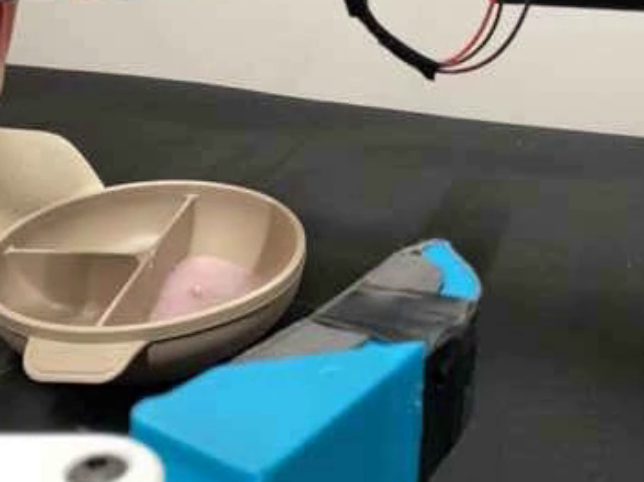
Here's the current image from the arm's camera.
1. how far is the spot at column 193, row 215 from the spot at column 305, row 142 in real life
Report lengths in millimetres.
219 mm.
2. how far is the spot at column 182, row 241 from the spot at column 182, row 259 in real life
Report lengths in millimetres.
13 mm.
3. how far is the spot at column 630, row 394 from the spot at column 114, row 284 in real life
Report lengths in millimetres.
302 mm.
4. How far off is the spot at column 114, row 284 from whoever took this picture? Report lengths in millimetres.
498 mm.
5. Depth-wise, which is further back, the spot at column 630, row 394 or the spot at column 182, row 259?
The spot at column 182, row 259.
